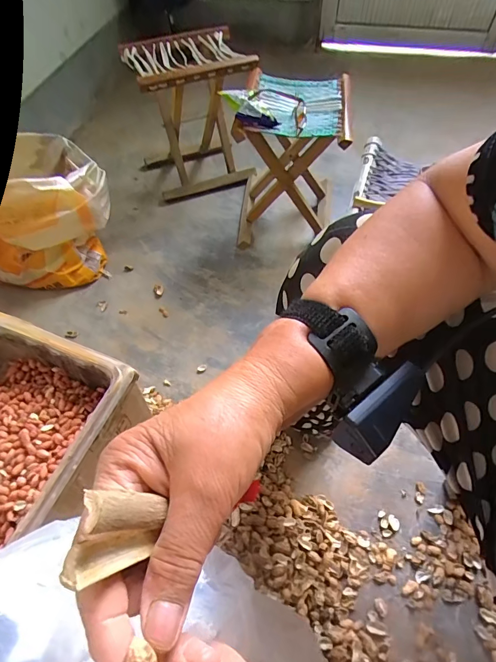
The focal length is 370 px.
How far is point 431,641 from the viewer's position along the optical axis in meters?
0.55

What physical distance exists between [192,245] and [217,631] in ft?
3.01

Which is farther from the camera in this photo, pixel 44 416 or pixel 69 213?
pixel 69 213

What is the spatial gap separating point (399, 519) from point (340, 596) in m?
0.17

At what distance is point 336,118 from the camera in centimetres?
83.9

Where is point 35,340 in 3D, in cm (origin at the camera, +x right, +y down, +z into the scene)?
(-29.2, 1.3, 50.7)

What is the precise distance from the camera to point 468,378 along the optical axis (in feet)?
1.02

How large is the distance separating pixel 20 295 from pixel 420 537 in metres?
1.03

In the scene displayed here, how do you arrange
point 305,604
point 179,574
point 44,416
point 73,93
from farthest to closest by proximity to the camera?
point 73,93 > point 305,604 > point 44,416 > point 179,574

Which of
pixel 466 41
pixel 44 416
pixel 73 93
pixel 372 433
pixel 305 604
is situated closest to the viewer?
pixel 372 433

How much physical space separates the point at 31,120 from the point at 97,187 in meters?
0.68

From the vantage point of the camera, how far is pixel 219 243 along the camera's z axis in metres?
1.06

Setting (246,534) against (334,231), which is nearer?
(334,231)

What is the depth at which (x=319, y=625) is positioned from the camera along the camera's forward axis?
1.782ft

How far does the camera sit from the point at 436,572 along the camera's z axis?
23.75 inches

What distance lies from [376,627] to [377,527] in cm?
13.8

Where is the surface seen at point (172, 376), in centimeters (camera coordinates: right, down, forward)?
(-16.6, 10.0, 80.4)

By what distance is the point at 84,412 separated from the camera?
511 millimetres

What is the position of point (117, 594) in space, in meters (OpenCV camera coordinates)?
(-0.052, 0.104, 0.145)

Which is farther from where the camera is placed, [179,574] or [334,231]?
[334,231]

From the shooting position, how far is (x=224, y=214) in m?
1.12

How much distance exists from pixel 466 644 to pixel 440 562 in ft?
0.34

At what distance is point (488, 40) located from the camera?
69.88 inches
